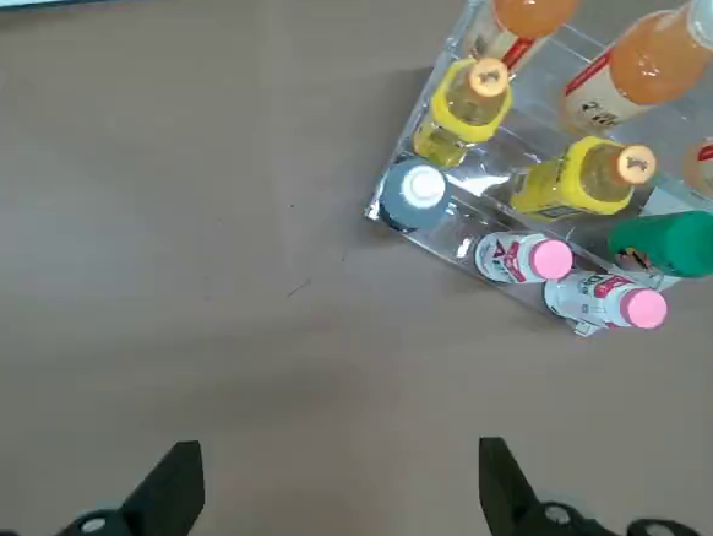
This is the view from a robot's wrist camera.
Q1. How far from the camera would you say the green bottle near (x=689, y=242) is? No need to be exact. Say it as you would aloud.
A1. Forty-three centimetres

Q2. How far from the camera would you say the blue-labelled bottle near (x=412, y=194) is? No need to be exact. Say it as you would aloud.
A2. Forty-four centimetres

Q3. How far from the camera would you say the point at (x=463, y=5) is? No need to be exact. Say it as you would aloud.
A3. Sixty-four centimetres

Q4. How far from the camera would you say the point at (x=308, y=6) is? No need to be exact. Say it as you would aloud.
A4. Sixty-five centimetres

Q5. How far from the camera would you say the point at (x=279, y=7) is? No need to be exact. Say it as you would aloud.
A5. Sixty-five centimetres

